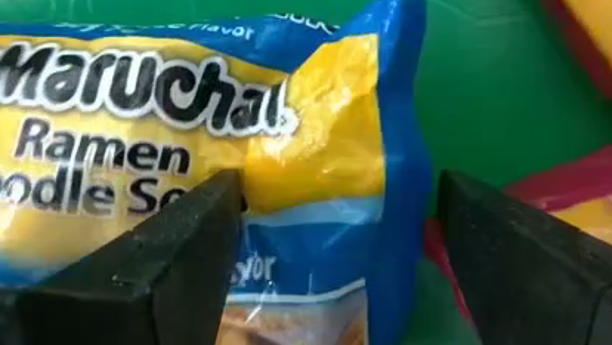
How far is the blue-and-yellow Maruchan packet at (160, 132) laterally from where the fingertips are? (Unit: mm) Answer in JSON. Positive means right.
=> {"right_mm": -38}
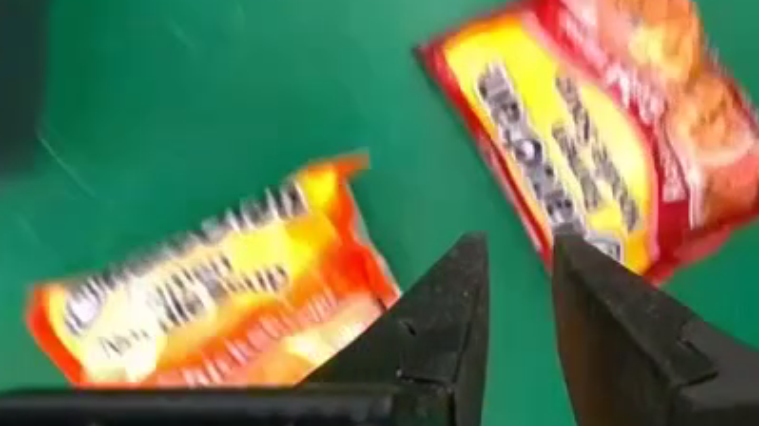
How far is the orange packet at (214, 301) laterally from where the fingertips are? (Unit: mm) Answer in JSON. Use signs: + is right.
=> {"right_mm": -95}
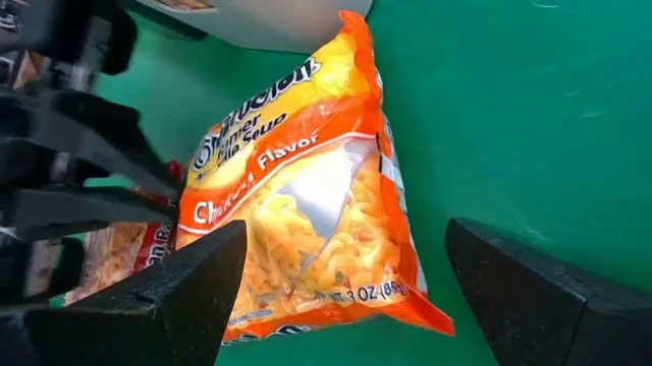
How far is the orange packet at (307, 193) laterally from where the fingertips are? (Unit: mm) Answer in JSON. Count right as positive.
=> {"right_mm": -16}
